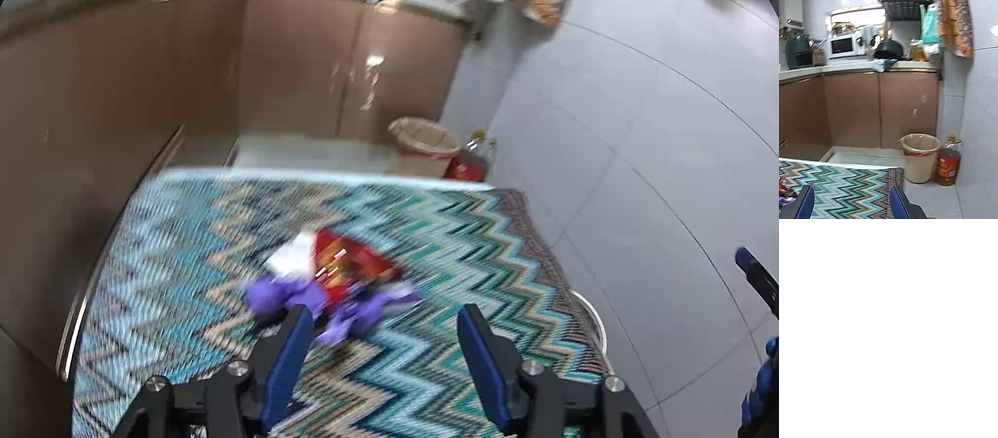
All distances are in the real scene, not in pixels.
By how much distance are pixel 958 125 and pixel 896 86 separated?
0.54m

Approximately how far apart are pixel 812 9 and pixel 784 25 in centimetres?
50.8

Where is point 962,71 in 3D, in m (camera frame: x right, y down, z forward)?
(0.488, -0.262, 1.052)

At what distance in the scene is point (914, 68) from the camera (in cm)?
126.2

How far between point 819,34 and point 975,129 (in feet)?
6.05

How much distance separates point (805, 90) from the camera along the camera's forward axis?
1076mm

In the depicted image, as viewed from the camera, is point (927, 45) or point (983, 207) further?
point (927, 45)

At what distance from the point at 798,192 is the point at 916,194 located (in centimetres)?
84.7

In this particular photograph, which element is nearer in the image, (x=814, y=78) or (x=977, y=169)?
(x=977, y=169)

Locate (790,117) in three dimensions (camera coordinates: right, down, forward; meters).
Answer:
(-0.572, 0.027, 0.913)

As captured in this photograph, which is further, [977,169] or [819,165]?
[977,169]

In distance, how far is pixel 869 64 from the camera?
1.28m

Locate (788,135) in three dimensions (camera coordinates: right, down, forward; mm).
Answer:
(-579, 133, 882)

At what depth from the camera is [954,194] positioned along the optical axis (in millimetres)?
1024

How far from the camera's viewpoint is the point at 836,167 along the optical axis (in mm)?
513

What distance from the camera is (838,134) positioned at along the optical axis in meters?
1.48

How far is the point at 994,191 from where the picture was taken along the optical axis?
56.2 cm

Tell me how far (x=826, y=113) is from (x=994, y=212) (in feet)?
4.43

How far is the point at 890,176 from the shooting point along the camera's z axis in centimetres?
46.2

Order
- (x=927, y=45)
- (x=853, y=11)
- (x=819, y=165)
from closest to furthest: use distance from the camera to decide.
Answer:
(x=819, y=165) → (x=927, y=45) → (x=853, y=11)

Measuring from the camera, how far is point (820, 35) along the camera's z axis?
1.80 meters

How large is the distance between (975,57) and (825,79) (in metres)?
1.10

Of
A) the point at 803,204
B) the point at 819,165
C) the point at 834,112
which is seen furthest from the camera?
the point at 834,112
